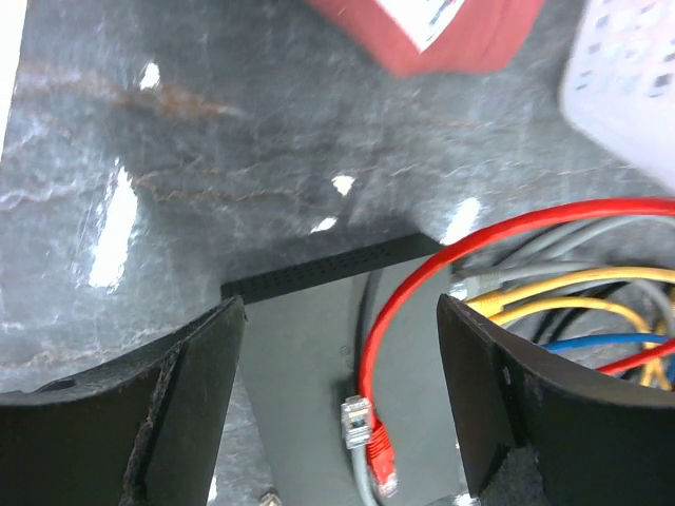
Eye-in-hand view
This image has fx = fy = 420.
How far in the gripper's pointing direction does the white basket at (617, 90) lie beyond the fingertips?
A. 12.4 cm
B. 6.7 cm
Answer:
B.
The gripper tips — how far from the red plug at (381, 452)?
A. 4.3 cm
B. 20.8 cm
C. 9.5 cm
Answer:
C.
Does the white basket at (617, 90) lie left or right of the jaws?
A. left
B. right
Answer:
B.
